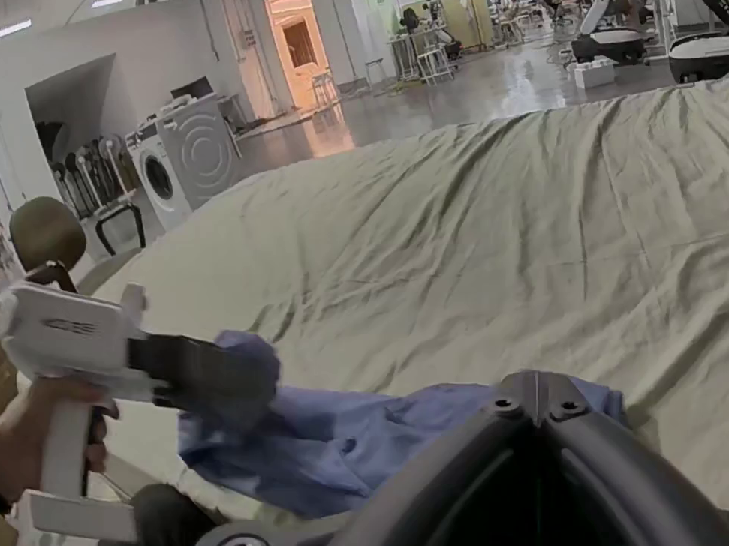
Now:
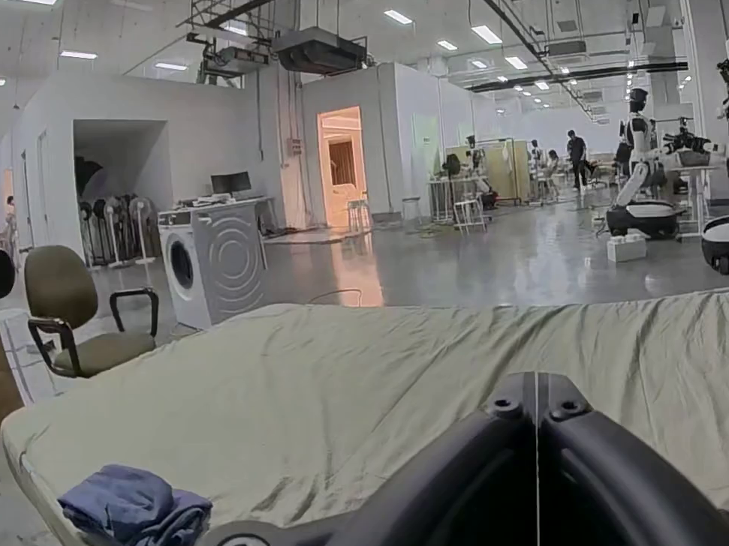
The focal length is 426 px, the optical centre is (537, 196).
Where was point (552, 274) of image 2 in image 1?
[524, 107]
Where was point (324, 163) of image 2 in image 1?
[281, 48]
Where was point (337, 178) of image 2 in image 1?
[297, 61]
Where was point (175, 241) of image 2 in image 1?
[147, 157]
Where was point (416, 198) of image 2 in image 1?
[378, 60]
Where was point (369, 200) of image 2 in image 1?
[332, 73]
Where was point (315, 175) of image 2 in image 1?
[274, 61]
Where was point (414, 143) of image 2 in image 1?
[368, 7]
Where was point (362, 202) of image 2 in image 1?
[325, 75]
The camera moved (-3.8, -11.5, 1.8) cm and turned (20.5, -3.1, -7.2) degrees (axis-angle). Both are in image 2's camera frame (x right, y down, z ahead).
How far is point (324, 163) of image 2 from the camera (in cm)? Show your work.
Same point in image 1: (281, 48)
Lens distortion: too large to triangulate
Depth by eye: about 745.8 cm
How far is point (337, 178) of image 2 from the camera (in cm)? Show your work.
Same point in image 1: (297, 61)
Lens distortion: too large to triangulate
Depth by eye: about 761.7 cm
